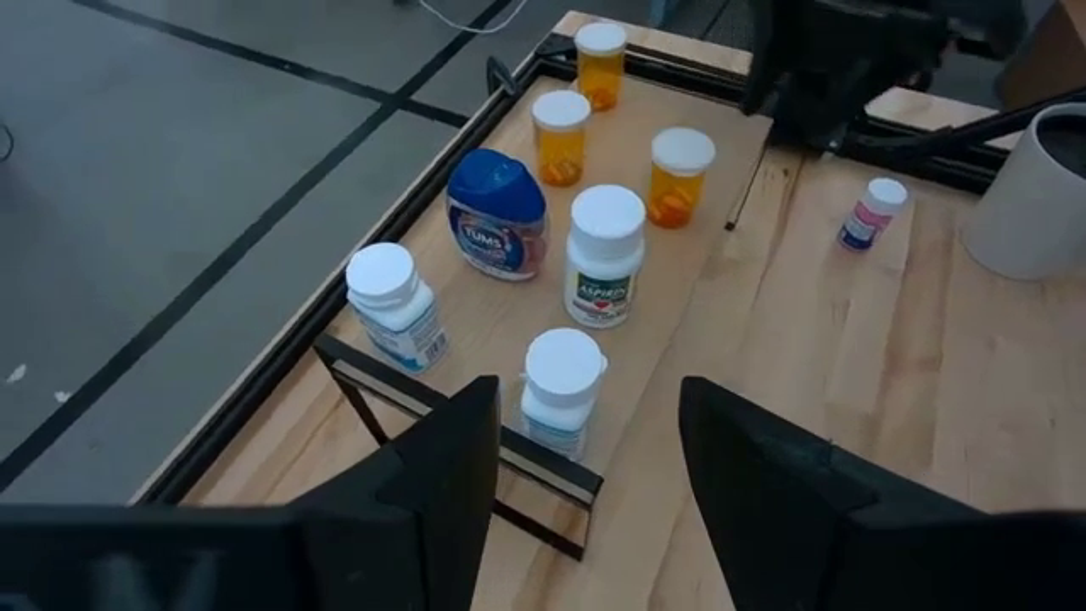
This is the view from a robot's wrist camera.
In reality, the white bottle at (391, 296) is two inches wide.
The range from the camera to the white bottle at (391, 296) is twelve inches.
